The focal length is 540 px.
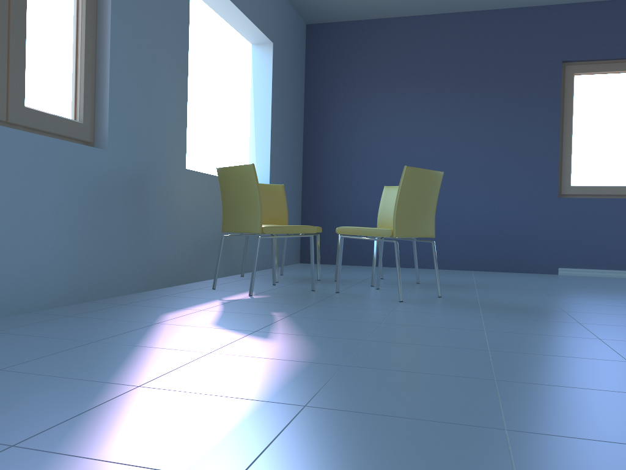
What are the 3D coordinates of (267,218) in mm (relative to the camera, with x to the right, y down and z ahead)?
(-337, -120, 4015)

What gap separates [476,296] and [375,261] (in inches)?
27.1

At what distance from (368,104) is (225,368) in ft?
14.8

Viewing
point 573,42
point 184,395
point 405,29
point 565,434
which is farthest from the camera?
point 405,29

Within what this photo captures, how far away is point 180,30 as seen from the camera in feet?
10.6

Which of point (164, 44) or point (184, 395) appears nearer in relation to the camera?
point (184, 395)

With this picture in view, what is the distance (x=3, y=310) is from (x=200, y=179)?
167 centimetres

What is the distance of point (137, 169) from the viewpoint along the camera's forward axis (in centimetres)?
284

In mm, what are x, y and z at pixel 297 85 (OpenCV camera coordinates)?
(-157, -1501, 5443)

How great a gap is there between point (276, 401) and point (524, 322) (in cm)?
145

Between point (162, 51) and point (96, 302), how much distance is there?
1458mm

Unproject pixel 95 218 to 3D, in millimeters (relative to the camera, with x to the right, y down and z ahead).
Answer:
(-1014, -78, 2528)

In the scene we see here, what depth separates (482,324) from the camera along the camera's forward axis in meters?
2.16

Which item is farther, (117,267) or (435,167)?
(435,167)

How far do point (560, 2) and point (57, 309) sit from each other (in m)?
4.96

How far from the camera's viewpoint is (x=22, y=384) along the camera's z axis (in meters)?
1.21

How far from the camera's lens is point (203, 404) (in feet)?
3.63

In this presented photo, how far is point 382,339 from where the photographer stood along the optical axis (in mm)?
1815

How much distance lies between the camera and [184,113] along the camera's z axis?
329cm

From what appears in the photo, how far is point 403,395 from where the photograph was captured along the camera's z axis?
1.20 meters

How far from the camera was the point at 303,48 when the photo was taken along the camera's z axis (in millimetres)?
5606

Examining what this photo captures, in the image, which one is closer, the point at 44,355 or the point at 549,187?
the point at 44,355

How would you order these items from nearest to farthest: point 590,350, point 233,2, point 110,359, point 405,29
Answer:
1. point 110,359
2. point 590,350
3. point 233,2
4. point 405,29
